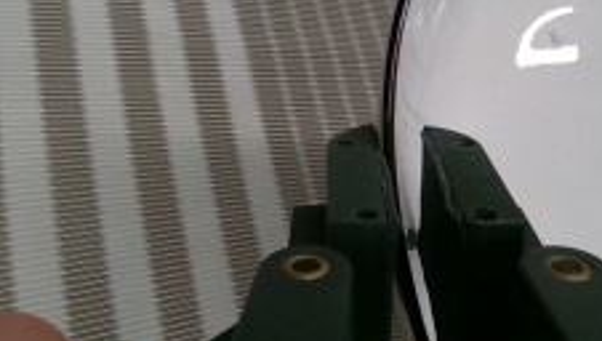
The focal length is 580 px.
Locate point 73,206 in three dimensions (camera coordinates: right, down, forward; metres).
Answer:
(-0.063, 0.010, 0.168)

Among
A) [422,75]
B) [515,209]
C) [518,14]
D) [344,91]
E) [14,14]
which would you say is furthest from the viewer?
[344,91]

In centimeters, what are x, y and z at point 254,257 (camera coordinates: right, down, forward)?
(-1.4, 2.7, 18.7)

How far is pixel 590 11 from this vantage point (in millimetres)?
164

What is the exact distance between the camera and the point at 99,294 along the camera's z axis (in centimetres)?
16.4

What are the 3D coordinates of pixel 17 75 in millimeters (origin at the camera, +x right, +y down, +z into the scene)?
(-82, -28, 173)

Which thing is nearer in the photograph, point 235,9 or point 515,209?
point 515,209

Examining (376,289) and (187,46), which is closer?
(376,289)

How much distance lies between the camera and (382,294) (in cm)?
7.7

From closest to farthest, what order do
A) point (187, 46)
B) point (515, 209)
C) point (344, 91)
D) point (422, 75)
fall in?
point (515, 209) → point (422, 75) → point (187, 46) → point (344, 91)

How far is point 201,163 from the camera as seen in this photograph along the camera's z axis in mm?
189

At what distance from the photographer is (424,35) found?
5.26 inches

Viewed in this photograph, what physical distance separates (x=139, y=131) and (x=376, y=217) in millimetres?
123

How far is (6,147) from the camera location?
0.166 metres

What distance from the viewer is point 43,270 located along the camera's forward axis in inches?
6.28

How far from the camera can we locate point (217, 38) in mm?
207

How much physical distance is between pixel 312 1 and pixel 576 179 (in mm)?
127

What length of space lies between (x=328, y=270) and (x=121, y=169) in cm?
12.3

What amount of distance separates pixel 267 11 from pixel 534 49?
0.341 ft

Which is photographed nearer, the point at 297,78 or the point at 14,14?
the point at 14,14

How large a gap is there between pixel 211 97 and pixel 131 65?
0.027 meters

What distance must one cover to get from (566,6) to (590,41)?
1.3 cm

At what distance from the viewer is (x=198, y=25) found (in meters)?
0.206
